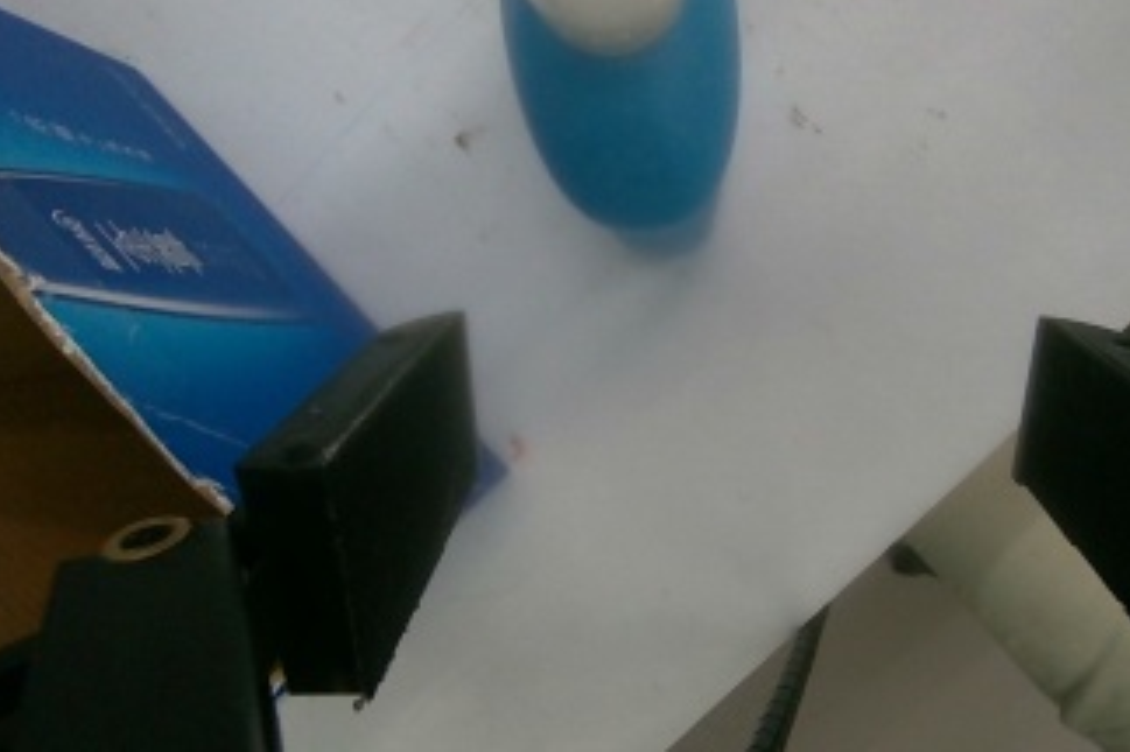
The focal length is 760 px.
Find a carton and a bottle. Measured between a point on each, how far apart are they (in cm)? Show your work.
Carton: at (110, 264), depth ~ 20.6 cm
Bottle: at (620, 71), depth ~ 15.1 cm
Offset across the image ~ 14.7 cm
Depth offset = 20.6 - 15.1 = 5.5 cm
Distance = sqrt(offset across the image**2 + depth offset**2) = sqrt(14.7**2 + 5.5**2) = 15.7 cm
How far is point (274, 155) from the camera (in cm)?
33.3
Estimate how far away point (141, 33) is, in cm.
33.2
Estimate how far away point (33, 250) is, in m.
0.184
